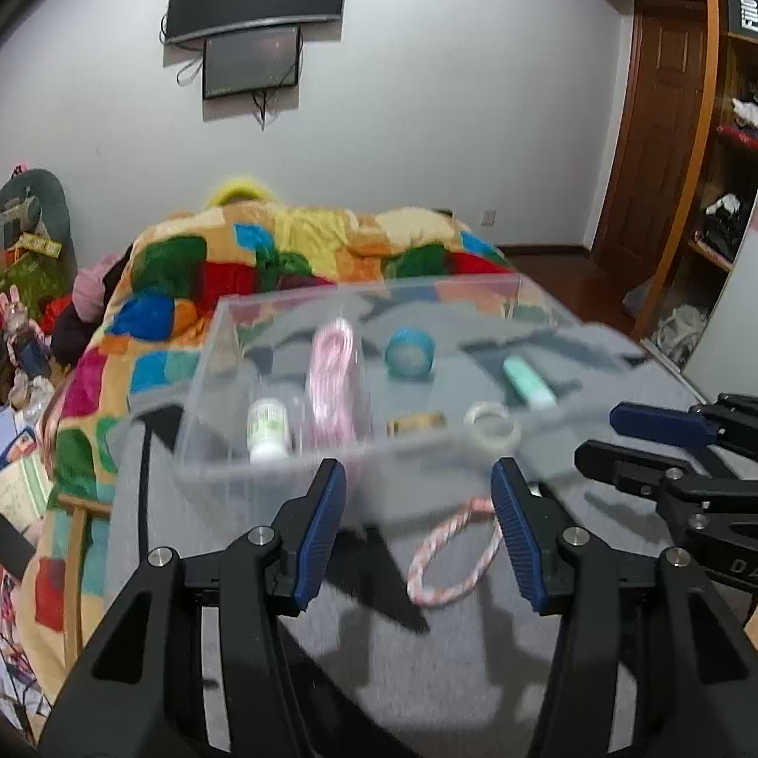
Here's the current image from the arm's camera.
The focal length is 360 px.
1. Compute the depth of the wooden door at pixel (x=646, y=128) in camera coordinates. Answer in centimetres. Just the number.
141.1
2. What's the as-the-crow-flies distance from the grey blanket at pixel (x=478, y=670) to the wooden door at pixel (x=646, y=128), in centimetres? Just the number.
243.7
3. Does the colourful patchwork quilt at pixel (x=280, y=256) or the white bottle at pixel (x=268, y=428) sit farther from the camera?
colourful patchwork quilt
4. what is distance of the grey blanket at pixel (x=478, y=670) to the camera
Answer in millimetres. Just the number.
126
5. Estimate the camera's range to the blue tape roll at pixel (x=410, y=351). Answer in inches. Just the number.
10.8
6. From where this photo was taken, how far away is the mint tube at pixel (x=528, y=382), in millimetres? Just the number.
280
